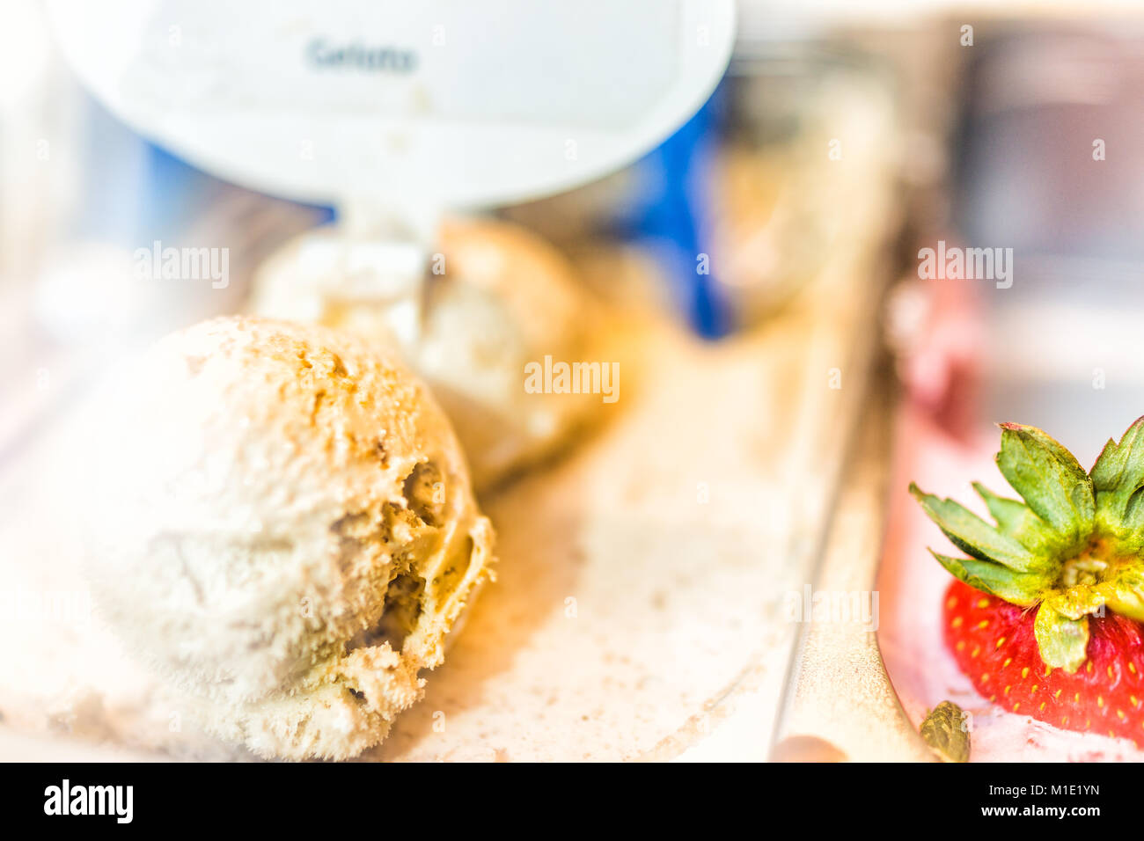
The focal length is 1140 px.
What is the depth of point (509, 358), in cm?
19.2
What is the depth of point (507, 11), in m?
0.163
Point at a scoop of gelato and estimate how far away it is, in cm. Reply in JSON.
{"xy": [284, 530], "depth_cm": 13.4}
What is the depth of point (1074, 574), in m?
0.139
